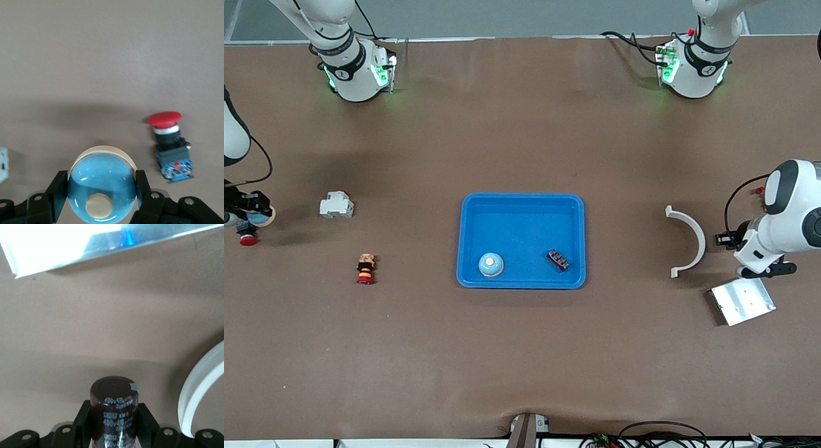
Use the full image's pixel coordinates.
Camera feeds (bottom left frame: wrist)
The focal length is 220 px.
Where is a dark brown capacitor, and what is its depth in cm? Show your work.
Pixel: (114, 412)
Edge pixels: (92, 419), (136, 419)
Span in pixels = 136 - 92 = 44 px
Actual span ≈ 2.7 cm
Distance = focal length × actual span / span in pixels = 220 × 2.7 / 44 = 13.5 cm
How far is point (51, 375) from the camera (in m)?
0.187
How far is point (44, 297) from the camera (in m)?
0.161
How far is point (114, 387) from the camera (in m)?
0.135
